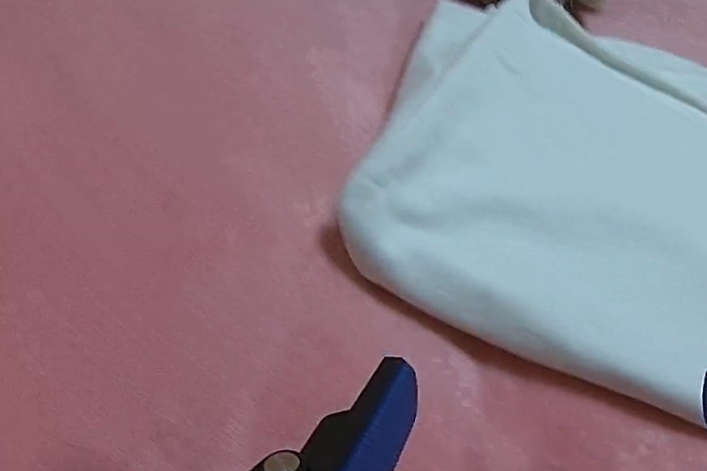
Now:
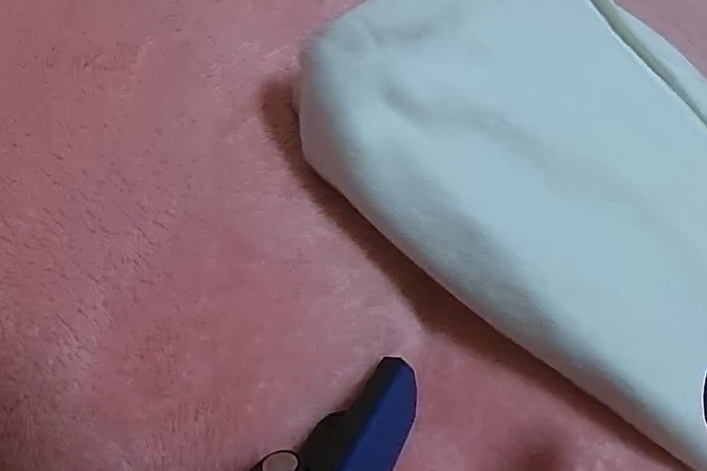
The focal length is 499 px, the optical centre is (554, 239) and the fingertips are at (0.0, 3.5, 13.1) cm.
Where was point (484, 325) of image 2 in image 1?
[519, 358]
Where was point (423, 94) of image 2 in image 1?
[428, 206]
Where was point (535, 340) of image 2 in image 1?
[562, 362]
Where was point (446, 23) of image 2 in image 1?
[433, 146]
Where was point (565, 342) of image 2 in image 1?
[589, 359]
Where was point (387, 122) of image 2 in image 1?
[406, 237]
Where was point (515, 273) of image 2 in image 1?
[530, 319]
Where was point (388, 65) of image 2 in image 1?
[394, 197]
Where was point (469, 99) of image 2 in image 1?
[468, 195]
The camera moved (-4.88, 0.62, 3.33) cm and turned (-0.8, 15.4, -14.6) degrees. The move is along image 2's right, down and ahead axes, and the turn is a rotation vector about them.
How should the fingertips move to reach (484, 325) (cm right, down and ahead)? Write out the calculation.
Match in image 1: (519, 358)
Lens distortion: small
Without the rotation = (519, 358) rotated by (0.8, -15.4, 14.6) degrees = (349, 327)
Shift in x = 349 - 484 = -135 px
Pixels from centre = 349 - 554 = -205 px
Depth = (focal length * move right - pixels from centre * move ahead) / shift = (499 * (-4.88) - (-205) * 3.33) / (-135) = (-2435.12 - (-682.65)) / (-135) = -1752.47 / (-135) = 13.0 cm
Right of the camera = (x - centre x) * depth / focal length = (484 - 554) * 13.0 / 499 = -1.8 cm
Down from the camera = (y - centre y) * depth / focal length = (325 - 239) * 13.0 / 499 = 2.2 cm
Offset = (right, down, depth) - fingertips = (-1.8, 2.2, 13.0) - (0.0, 3.5, 13.1) = (-1.8, -1.3, -0.1) cm
Would closing now pinch that exact spot? maybe
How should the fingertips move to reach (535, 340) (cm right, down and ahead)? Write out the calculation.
Match in image 1: (562, 362)
Lens distortion: small
Without the rotation = (562, 362) rotated by (0.8, -15.4, 14.6) degrees = (395, 340)
Shift in x = 395 - 535 = -140 px
Pixels from centre = 395 - 554 = -159 px
Depth = (focal length * move right - pixels from centre * move ahead) / shift = (499 * (-4.88) - (-159) * 3.33) / (-140) = (-2435.12 - (-529.47)) / (-140) = -1905.65 / (-140) = 13.6 cm
Right of the camera = (x - centre x) * depth / focal length = (535 - 554) * 13.6 / 499 = -0.5 cm
Down from the camera = (y - centre y) * depth / focal length = (340 - 239) * 13.6 / 499 = 2.8 cm
Offset = (right, down, depth) - fingertips = (-0.5, 2.8, 13.6) - (0.0, 3.5, 13.1) = (-0.5, -0.7, 0.5) cm
Would closing now pinch that exact spot? maybe
